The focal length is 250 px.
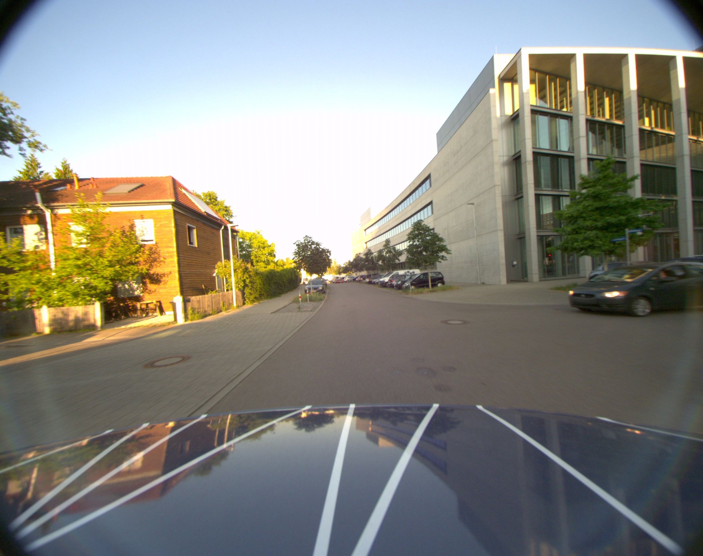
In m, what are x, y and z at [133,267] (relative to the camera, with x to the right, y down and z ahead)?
(-11.57, -0.71, 13.05)

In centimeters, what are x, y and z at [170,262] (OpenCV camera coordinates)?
(-975, -97, 1322)

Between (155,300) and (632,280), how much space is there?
19.9 metres

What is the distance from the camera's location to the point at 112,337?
28.6 ft

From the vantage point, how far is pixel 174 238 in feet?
43.6

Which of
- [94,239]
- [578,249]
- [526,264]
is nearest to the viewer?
[94,239]

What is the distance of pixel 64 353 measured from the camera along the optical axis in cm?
695

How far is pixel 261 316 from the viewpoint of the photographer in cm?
1154

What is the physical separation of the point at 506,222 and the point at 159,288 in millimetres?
25748

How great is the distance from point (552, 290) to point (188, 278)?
21212 millimetres

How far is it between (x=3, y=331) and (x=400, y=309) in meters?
15.4

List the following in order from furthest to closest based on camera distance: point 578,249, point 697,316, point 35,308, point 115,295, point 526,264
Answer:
point 526,264
point 115,295
point 578,249
point 35,308
point 697,316

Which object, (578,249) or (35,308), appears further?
(578,249)

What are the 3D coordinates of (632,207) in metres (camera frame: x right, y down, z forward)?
(12.91, -3.37, 11.39)

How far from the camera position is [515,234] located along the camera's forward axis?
71.1 ft

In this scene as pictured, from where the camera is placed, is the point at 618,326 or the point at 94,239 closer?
the point at 618,326

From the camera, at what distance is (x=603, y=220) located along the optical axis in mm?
12250

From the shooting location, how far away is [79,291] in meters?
10.2

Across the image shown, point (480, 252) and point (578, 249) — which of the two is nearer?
point (578, 249)

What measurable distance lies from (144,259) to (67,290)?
149 inches

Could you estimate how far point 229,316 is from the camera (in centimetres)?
1187

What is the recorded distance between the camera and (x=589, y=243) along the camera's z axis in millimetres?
11516

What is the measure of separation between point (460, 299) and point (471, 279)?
10709 mm
